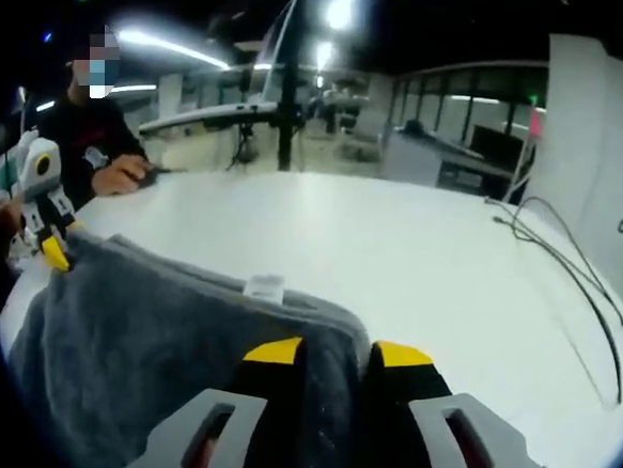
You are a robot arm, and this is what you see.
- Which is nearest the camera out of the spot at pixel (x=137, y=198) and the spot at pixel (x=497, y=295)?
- The spot at pixel (x=497, y=295).
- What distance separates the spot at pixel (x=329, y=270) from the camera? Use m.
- 0.199 m.
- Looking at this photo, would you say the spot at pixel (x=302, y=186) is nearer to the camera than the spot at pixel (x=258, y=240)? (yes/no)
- No.
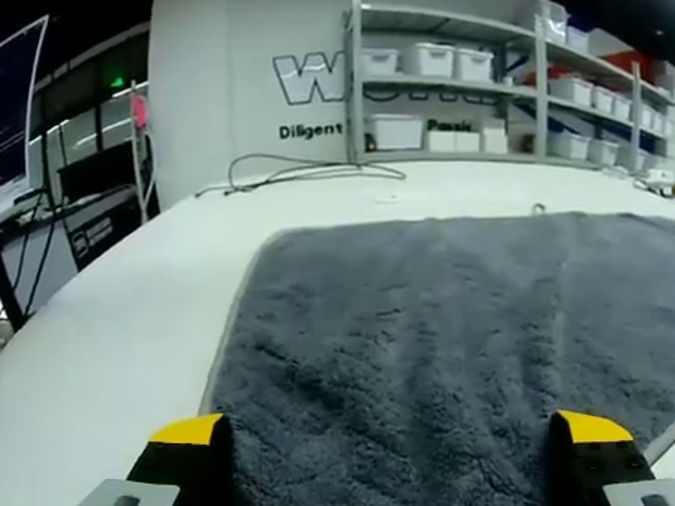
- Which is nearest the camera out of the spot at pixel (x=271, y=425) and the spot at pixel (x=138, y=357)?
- The spot at pixel (x=271, y=425).
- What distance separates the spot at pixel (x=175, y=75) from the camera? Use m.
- 2.088 m.
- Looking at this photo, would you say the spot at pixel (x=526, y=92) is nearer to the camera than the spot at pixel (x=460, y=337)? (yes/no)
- No.
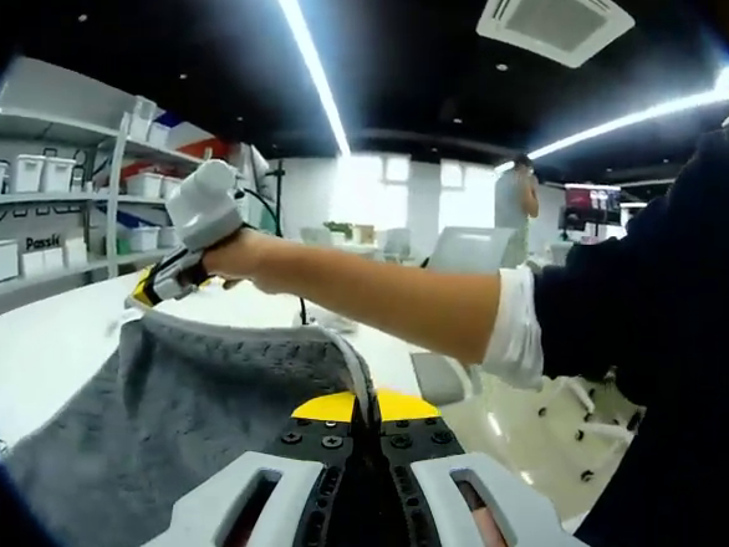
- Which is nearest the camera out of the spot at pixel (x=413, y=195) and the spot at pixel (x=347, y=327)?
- The spot at pixel (x=347, y=327).
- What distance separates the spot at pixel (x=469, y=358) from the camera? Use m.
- 0.225 m.
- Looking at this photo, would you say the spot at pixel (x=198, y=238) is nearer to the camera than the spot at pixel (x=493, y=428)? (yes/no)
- Yes.
